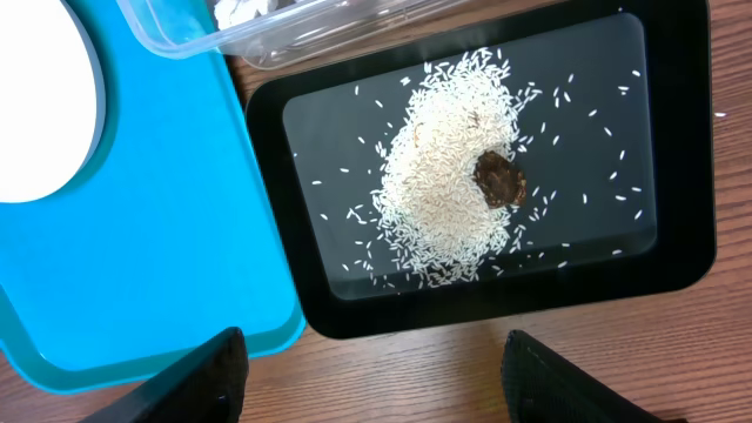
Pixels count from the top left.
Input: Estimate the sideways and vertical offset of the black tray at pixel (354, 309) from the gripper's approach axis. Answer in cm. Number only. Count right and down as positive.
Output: [-1.6, 13.1]
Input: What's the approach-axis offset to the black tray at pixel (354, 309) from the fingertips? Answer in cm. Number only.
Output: 17.6
